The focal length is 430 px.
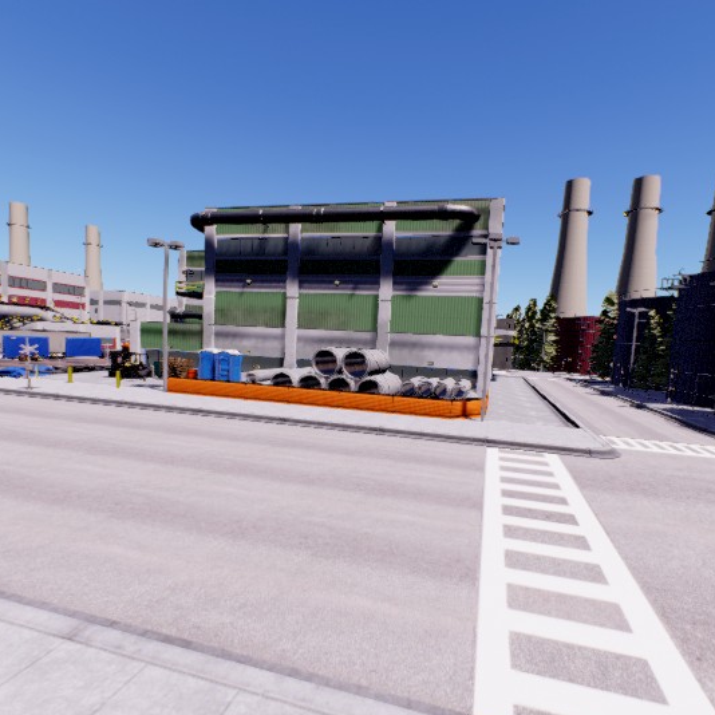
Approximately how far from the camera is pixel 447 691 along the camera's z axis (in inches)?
198

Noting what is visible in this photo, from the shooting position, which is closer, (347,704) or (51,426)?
(347,704)

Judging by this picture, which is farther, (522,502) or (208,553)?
(522,502)

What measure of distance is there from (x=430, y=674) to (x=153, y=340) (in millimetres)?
41249

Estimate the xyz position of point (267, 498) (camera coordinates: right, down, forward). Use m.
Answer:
(-2.39, 3.78, 11.32)

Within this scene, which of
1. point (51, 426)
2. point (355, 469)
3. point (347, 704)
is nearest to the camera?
point (347, 704)

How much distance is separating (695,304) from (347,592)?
46.0 m

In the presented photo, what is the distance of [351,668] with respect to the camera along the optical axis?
17.6 ft

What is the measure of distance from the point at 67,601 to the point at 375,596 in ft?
15.9

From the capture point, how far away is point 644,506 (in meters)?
11.7

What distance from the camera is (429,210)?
103 ft

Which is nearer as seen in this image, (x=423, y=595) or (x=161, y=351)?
(x=423, y=595)

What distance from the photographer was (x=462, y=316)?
32386 mm

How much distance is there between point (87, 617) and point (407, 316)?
96.5 ft

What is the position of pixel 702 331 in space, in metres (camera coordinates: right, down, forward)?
(31.54, -2.35, 37.98)

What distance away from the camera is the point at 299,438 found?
18528 mm

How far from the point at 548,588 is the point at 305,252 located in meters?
32.6

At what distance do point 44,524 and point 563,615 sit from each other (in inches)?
413

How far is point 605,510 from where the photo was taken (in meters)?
11.3

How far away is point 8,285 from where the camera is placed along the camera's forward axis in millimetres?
79454

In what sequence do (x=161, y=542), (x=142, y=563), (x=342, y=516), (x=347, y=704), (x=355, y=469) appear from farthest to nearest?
(x=355, y=469) > (x=342, y=516) > (x=161, y=542) > (x=142, y=563) > (x=347, y=704)

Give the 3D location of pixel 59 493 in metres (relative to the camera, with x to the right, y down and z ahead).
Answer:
(-7.64, 3.52, 11.19)

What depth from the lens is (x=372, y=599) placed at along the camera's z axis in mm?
6924
